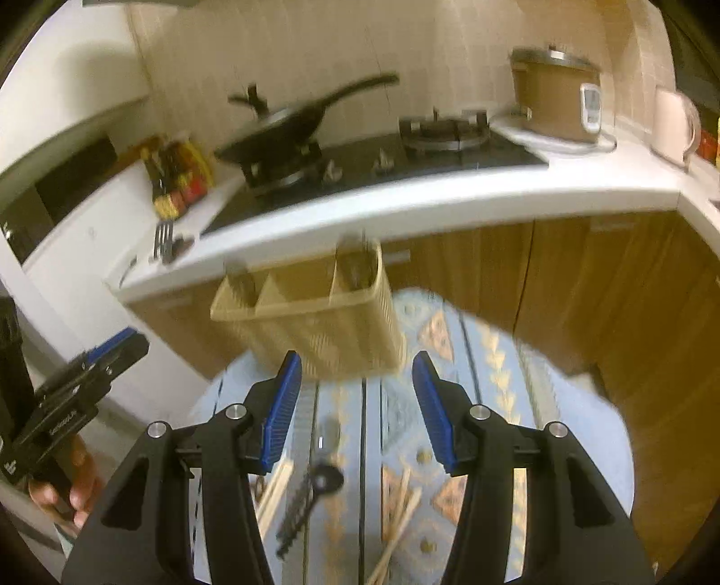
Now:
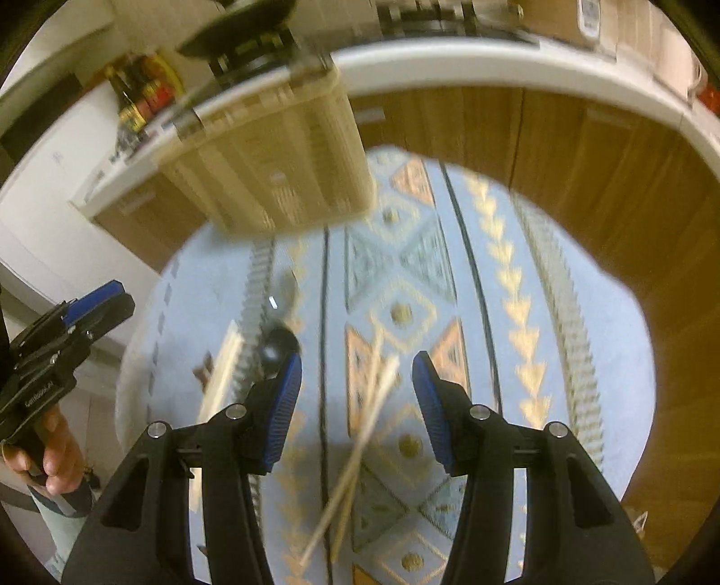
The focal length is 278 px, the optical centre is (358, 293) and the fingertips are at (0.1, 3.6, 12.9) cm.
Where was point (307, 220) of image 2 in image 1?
[346, 370]
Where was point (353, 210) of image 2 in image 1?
[386, 366]
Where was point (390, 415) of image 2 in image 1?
[413, 526]
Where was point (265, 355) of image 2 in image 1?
[316, 483]
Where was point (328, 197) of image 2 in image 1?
[364, 350]
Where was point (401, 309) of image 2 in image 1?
[424, 454]
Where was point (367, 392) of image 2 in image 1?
[396, 511]
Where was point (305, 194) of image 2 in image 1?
[342, 345]
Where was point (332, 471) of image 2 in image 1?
[368, 565]
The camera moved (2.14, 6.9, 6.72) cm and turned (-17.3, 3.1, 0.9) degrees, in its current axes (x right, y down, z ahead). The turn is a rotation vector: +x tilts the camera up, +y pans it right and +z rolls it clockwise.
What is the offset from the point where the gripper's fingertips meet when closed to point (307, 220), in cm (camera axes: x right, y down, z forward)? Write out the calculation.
Match in image 1: (346, 370)
Lens distortion: too large to triangulate
Depth by eye ≈ 26.7 cm
Right of the camera ≈ -5.1 cm
Down from the camera ≈ -7.2 cm
Offset = (right, down, depth) - fingertips = (-5.1, -7.2, 26.7) - (0.1, 3.6, 12.9) = (-5.2, -10.8, 13.8) cm
Is that point where the fingertips would close? no
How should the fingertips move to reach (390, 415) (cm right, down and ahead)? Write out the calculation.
Match in image 1: (413, 526)
Lens distortion: too large to triangulate
Depth by eye ≈ 18.3 cm
Right of the camera ≈ 2.3 cm
Down from the camera ≈ 8.7 cm
Offset = (right, down, depth) - fingertips = (2.3, 8.7, 18.3) - (0.1, 3.6, 12.9) = (2.2, 5.1, 5.4) cm
Is that point where the fingertips would close? no
